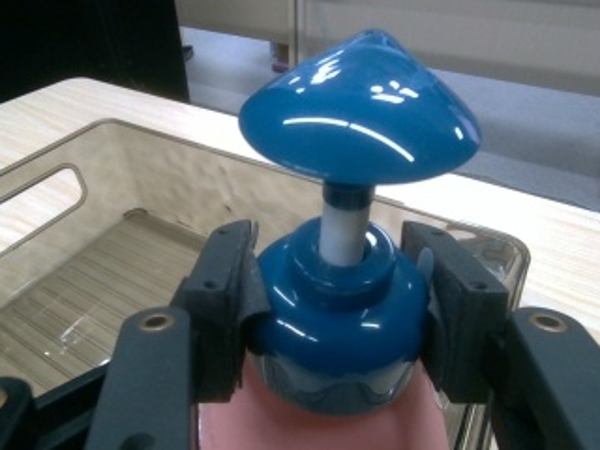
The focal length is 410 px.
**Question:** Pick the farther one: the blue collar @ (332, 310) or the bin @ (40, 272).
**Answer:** the bin

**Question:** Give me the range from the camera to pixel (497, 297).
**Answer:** 2.8 in

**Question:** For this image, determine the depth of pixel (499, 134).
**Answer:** 69.0 in

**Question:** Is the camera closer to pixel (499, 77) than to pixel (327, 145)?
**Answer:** no

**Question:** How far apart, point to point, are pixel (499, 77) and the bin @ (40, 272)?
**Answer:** 57.3 in

